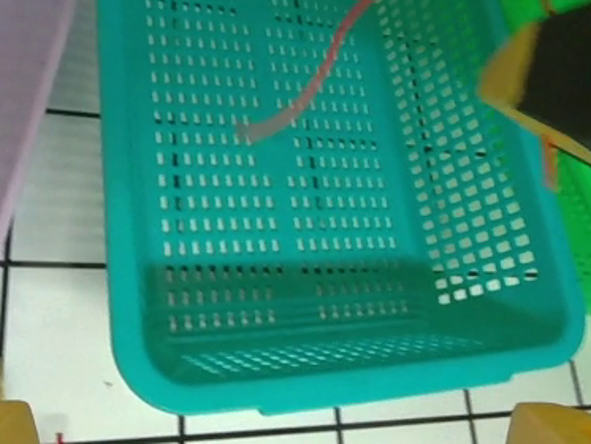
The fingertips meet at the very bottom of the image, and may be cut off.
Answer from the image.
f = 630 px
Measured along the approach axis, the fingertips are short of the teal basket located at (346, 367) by 6.5 inches.
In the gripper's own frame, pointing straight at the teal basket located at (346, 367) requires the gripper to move down.
